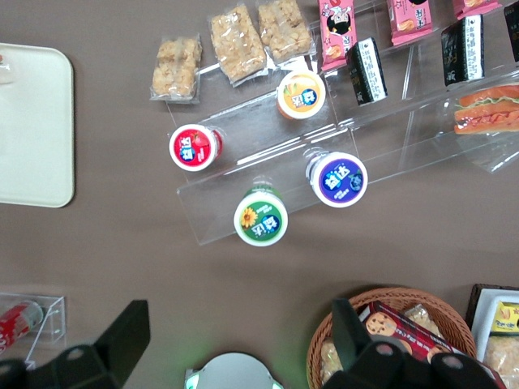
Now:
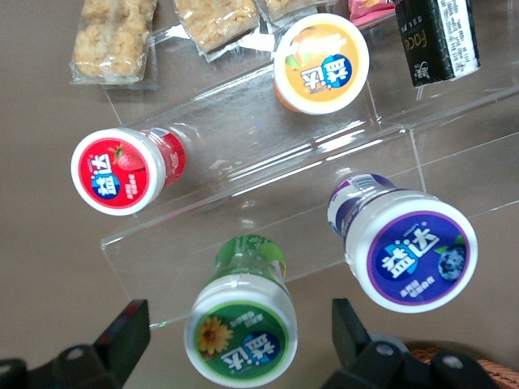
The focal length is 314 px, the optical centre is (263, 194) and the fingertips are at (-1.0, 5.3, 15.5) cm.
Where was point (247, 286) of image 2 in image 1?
[264, 194]
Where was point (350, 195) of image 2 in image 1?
[315, 159]
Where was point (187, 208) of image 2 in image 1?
[227, 170]
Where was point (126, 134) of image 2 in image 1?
[200, 127]
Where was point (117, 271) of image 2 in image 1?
[185, 206]
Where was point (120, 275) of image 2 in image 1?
[186, 208]
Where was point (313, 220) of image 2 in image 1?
[298, 178]
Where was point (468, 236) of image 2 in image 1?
[362, 170]
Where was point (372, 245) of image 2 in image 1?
[320, 173]
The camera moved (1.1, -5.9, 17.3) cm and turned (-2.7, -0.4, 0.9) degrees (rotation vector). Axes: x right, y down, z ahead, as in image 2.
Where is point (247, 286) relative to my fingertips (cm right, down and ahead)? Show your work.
Same point in image 1: (264, 194)
Lens distortion: small
Corrected for the turn = (264, 194) rotated by (2.7, 0.4, -0.9) degrees = (266, 179)
Parallax in y = 179 - 286 = -107 px
Pixels from centre = 179 - 194 = -15 px
Depth = (focal length * move down - pixels from centre * move ahead) / parallax = (314 * (-5.9) - (-15) * 17.3) / (-107) = (-1852.6 - (-259.5)) / (-107) = -1593.1 / (-107) = 14.9 cm
Right of the camera = (x - centre x) * depth / focal length = (247 - 263) * 14.9 / 314 = -0.8 cm
Down from the camera = (y - centre y) * depth / focal length = (286 - 194) * 14.9 / 314 = 4.4 cm
From the fingertips = (right, down, depth) - fingertips = (-0.8, 4.4, 14.9) - (-1.0, 5.3, 15.5) = (0.2, -0.9, -0.6) cm
Between the fingers? maybe
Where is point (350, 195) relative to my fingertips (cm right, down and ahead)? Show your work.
Same point in image 1: (315, 159)
Lens distortion: small
Corrected for the turn = (315, 159) rotated by (2.7, 0.4, -0.9) degrees = (317, 143)
Parallax in y = 143 - 195 = -52 px
Pixels from centre = 143 - 194 = -51 px
Depth = (focal length * move down - pixels from centre * move ahead) / parallax = (314 * (-5.9) - (-51) * 17.3) / (-52) = (-1852.6 - (-882.3)) / (-52) = -970.3 / (-52) = 18.7 cm
Right of the camera = (x - centre x) * depth / focal length = (350 - 263) * 18.7 / 314 = 5.2 cm
Down from the camera = (y - centre y) * depth / focal length = (195 - 194) * 18.7 / 314 = 0.1 cm
From the fingertips = (right, down, depth) - fingertips = (5.2, 0.1, 18.7) - (-1.0, 5.3, 15.5) = (6.2, -5.2, 3.2) cm
Between the fingers? no
